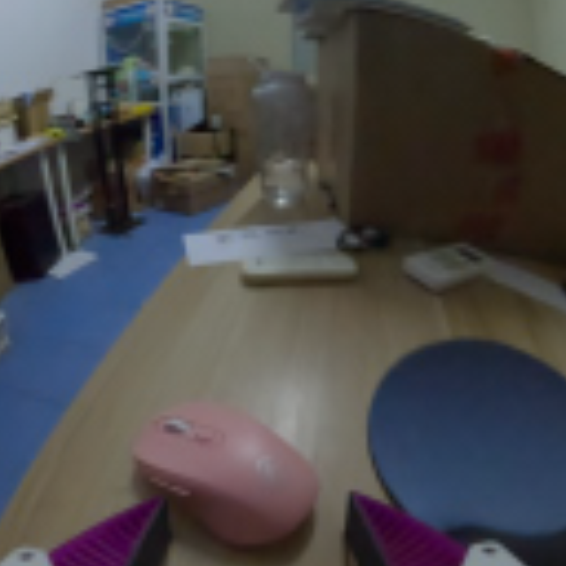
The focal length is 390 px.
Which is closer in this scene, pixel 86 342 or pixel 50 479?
pixel 50 479

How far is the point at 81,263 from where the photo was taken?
2.044m

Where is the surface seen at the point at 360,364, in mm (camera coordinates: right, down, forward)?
(60, 61, 291)

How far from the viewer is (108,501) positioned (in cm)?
17.7

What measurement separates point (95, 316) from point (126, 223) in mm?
1002

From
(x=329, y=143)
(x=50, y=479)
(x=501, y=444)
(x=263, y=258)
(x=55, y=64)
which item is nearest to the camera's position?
(x=50, y=479)

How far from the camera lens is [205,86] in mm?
3063

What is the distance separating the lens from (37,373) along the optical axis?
1245mm

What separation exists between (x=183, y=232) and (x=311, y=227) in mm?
1986

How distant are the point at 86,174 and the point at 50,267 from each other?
1.038 metres

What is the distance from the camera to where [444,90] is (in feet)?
1.343

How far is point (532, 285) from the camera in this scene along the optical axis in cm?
43.9

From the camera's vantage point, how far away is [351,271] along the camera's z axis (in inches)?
15.69

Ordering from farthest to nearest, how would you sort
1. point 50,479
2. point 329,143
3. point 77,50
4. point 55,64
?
point 77,50
point 55,64
point 329,143
point 50,479

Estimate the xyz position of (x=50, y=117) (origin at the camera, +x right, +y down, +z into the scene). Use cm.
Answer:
(-146.3, -118.0, 204.1)

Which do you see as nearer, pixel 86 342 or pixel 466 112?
pixel 466 112

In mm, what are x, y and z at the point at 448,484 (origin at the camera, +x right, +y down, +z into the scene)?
(103, 114, 193)

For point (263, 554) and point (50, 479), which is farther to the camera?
point (50, 479)

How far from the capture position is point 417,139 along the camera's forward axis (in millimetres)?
448

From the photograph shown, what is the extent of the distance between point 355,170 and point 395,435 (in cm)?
35.0

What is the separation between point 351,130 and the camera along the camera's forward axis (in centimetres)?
45.8

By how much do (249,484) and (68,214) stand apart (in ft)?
8.000

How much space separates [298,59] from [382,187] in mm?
3637
